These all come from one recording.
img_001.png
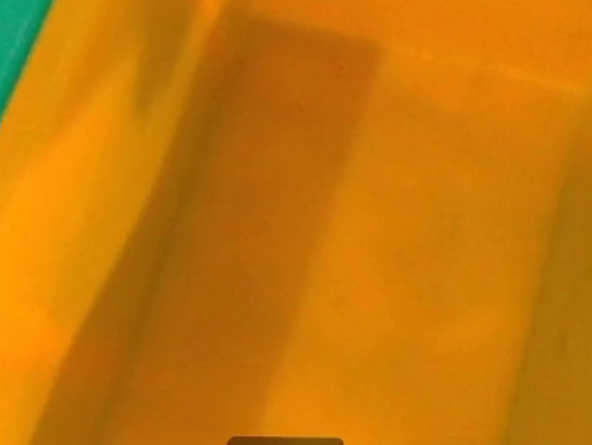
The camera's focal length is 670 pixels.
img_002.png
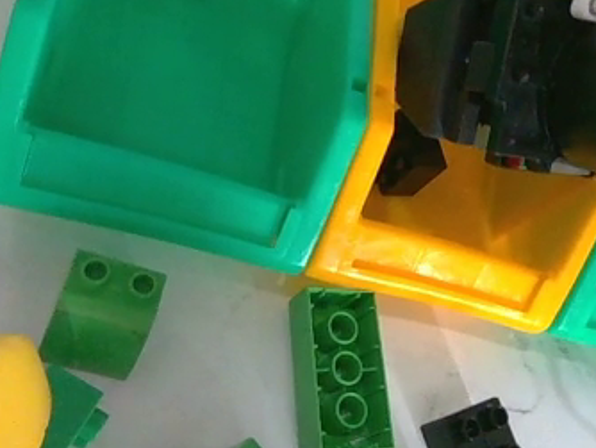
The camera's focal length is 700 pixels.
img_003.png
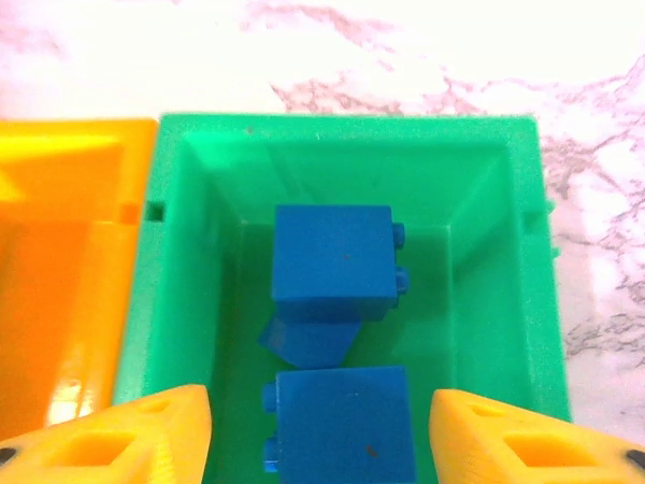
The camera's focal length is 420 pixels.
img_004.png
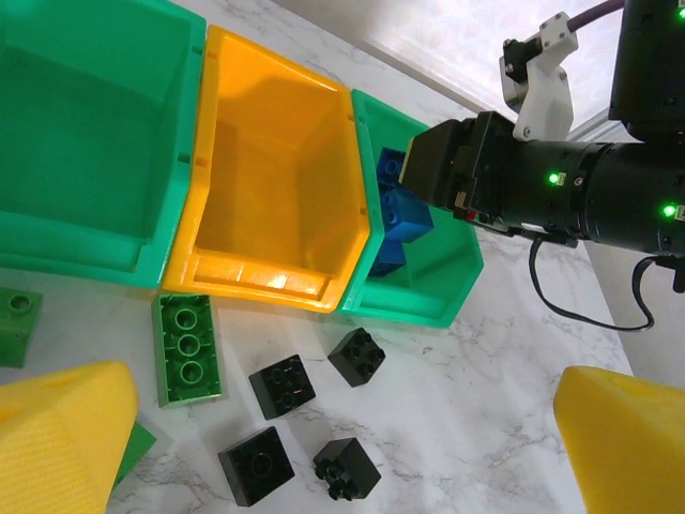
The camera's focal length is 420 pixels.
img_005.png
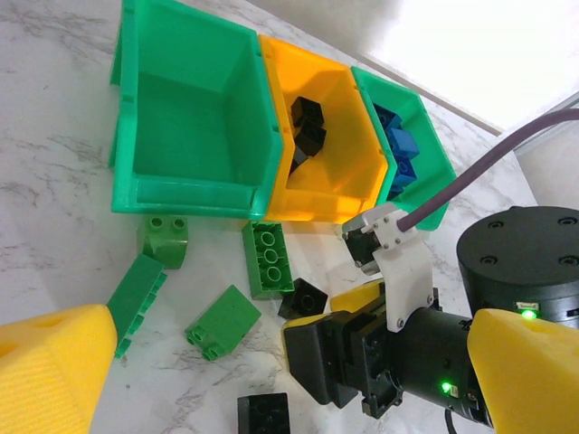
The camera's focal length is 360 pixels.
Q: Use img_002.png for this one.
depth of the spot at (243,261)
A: About 0.27 meters.
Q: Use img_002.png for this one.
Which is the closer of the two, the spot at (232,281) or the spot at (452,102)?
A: The spot at (452,102), I think.
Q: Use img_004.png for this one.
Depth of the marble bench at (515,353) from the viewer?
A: Looks like 0.46 meters.
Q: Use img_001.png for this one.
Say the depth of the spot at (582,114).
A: Depth: 0.18 meters.
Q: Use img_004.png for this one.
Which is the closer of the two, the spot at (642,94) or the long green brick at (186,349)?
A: It's the spot at (642,94).
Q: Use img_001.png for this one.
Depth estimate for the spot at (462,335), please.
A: It's 0.17 meters away.
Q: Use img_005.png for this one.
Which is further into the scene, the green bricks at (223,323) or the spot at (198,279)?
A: That would be the spot at (198,279).
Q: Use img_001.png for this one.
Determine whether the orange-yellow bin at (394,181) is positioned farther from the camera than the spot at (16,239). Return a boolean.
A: True
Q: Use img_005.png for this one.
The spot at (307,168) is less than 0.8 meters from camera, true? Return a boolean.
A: True
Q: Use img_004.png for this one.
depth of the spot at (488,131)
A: It's about 0.25 meters away.
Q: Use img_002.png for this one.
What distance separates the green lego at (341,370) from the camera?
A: Roughly 0.29 meters from the viewpoint.
